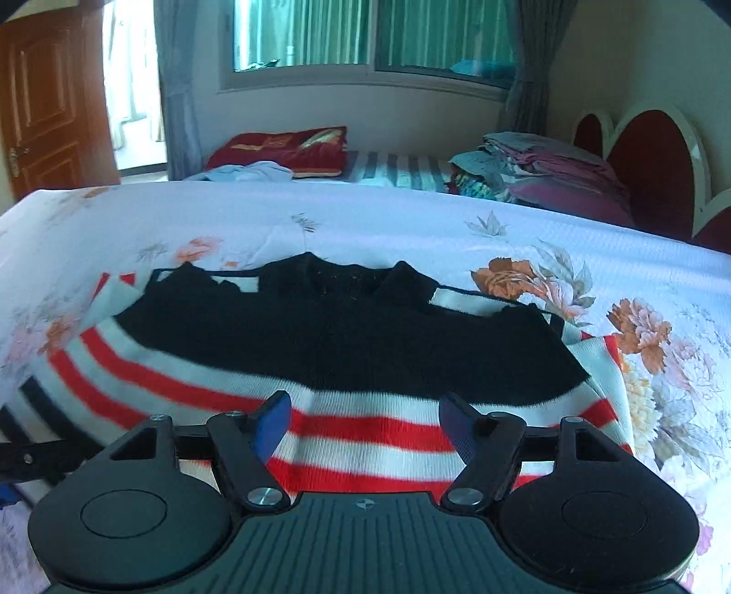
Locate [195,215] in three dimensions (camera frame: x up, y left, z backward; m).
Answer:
(0.143, 0.241, -0.423)

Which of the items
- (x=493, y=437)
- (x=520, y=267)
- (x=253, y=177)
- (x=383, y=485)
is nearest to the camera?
(x=493, y=437)

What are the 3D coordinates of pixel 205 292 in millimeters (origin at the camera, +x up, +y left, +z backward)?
(21, 140, -274)

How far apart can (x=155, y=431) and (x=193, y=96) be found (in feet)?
6.974

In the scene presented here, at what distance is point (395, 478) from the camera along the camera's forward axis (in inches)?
6.31

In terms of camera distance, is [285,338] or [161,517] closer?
[161,517]

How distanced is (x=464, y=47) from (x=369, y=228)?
1963 millimetres

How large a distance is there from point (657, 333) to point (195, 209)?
0.621m

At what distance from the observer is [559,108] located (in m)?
1.347

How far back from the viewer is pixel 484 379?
0.721 feet

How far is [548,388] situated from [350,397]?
137 millimetres

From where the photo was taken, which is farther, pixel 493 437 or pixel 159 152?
pixel 159 152

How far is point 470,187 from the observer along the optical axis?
1126mm

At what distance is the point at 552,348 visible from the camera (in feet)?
0.749

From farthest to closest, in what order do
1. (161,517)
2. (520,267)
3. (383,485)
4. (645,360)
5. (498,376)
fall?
(520,267) → (645,360) → (498,376) → (383,485) → (161,517)

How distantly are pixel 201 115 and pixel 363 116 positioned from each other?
3.164ft

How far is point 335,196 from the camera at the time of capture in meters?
0.460

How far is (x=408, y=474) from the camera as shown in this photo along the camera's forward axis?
6.40 inches

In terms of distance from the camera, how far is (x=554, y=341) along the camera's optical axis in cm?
23.3

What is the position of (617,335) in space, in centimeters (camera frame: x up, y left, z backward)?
(-2.0, -25.4, -27.2)

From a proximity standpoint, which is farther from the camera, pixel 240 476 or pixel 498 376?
pixel 498 376

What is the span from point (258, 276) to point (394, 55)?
1.887 meters

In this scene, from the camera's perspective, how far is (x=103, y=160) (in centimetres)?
180.3
